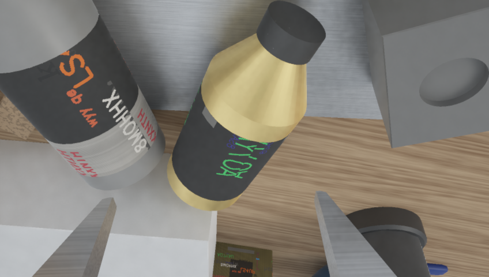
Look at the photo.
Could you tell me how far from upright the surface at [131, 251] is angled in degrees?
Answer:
90 degrees
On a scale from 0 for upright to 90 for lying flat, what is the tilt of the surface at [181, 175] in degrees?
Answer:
45 degrees
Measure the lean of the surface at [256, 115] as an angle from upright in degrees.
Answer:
59 degrees
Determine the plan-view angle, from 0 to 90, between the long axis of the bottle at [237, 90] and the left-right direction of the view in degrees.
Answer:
67 degrees
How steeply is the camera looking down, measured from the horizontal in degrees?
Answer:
41 degrees
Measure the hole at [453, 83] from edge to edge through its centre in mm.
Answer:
27 mm
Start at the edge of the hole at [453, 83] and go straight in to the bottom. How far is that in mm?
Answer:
4 mm
